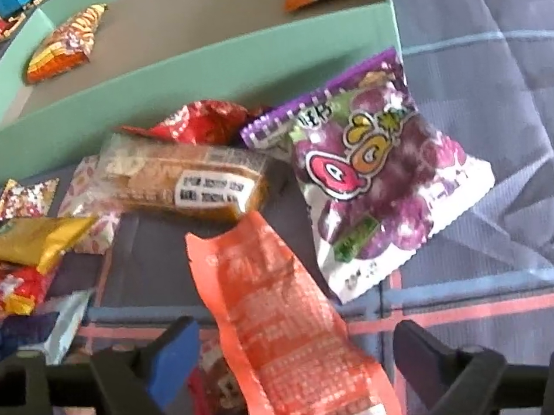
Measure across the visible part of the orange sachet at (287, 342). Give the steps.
True size ≈ 4.8 cm
Edges: (229, 366), (343, 321)
Size in pixels = sqrt((343 - 229)^2 + (366 - 321)^2) = 123 px
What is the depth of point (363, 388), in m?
0.139
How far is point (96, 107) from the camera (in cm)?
26.1
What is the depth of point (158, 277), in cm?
22.8
